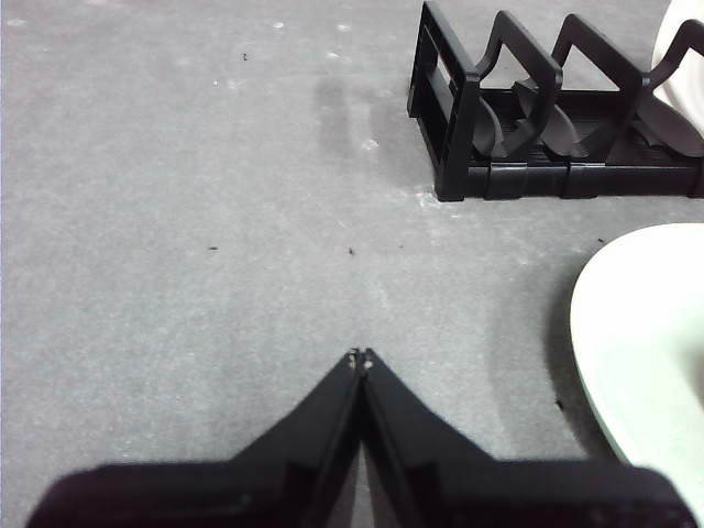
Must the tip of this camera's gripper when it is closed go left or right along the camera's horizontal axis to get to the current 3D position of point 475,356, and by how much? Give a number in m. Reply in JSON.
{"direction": "right", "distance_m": 0.053}

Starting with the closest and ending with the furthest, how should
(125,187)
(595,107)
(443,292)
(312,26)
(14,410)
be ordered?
(14,410)
(443,292)
(125,187)
(595,107)
(312,26)

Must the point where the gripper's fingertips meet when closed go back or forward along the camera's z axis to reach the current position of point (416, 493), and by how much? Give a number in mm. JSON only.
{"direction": "back", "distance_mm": 67}

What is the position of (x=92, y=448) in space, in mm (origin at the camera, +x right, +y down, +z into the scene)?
(-99, 69, 187)

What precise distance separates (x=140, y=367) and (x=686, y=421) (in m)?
0.228

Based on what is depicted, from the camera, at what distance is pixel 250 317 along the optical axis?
23.5cm

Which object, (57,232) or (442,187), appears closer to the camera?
(57,232)

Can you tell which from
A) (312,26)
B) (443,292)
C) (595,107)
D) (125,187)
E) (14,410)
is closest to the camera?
(14,410)

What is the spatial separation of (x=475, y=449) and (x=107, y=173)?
29.6cm

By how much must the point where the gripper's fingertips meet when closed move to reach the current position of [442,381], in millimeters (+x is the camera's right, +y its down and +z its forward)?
(36, 24, 84)

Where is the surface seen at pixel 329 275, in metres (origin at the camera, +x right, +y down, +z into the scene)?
(-0.016, 0.006, 0.258)

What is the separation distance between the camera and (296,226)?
284 mm

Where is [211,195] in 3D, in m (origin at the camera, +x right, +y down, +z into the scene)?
(-0.089, -0.041, 0.299)

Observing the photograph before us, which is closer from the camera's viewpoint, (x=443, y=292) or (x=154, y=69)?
(x=443, y=292)

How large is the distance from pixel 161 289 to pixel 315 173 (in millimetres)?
126

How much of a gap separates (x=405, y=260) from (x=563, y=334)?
0.285ft

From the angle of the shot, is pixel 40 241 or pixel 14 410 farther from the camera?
pixel 40 241

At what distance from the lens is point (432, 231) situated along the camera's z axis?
288 millimetres

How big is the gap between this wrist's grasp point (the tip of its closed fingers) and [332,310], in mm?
110

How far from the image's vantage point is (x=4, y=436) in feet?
0.616

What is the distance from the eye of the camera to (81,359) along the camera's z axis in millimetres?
214

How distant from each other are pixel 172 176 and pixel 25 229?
0.083m

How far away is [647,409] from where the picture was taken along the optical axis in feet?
0.684

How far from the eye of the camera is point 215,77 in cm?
40.7

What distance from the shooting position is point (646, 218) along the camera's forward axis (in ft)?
1.021

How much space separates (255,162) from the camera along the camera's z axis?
0.325m

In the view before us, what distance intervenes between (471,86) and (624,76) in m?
0.100
